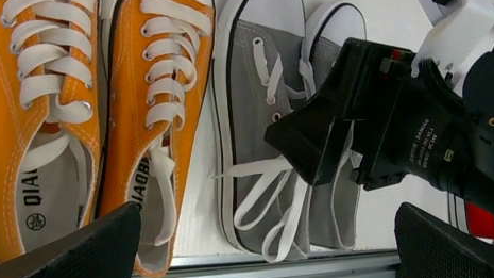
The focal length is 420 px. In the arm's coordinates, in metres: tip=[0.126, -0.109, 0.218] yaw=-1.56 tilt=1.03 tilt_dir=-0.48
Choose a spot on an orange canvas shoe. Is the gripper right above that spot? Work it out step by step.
Orange canvas shoe: pixel (24, 92)
Spot straight below the gripper: (121, 192)
Offset right in the picture ≈ -0.054 m
Offset up in the picture ≈ 0.057 m
Picture right, in the arm's axes = (cos(yaw), sin(yaw)) = (cos(-1.56), sin(-1.56)) = (0.011, -1.000)
Picture up, in the arm's axes = (-sin(yaw), cos(yaw)) = (1.000, 0.011)
Move = offset right * picture right + offset up * picture up = -0.054 * (0.011, -1.000) + 0.057 * (1.000, 0.011) = (0.056, 0.055) m
Target = tip + move = (0.126, -0.109) + (0.056, 0.055) = (0.182, -0.054) m
Distance to move = sqrt(0.056^2 + 0.055^2) = 0.078 m
Lined up (within 0.02 m)? 0.078 >= 0.02, so no
